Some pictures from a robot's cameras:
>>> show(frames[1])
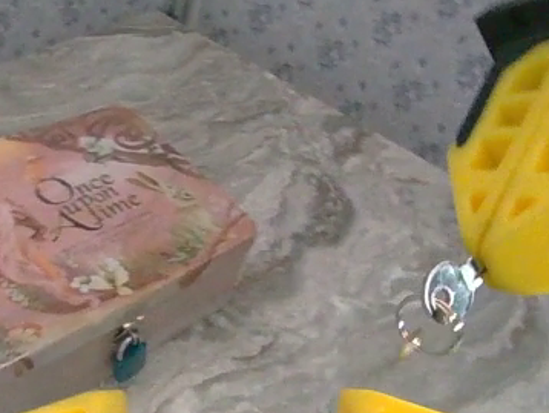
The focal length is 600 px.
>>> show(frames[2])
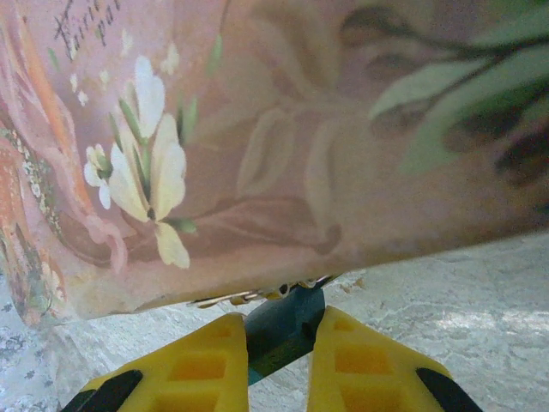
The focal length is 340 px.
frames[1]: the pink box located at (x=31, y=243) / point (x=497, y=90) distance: 30 cm
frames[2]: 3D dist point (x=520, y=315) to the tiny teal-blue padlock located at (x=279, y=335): 8 cm
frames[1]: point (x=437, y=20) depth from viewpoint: 73 cm
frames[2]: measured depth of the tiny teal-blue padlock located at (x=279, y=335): 8 cm
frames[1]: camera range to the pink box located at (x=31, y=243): 37 cm
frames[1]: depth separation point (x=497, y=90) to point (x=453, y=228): 49 cm
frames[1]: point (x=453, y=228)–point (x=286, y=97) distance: 26 cm
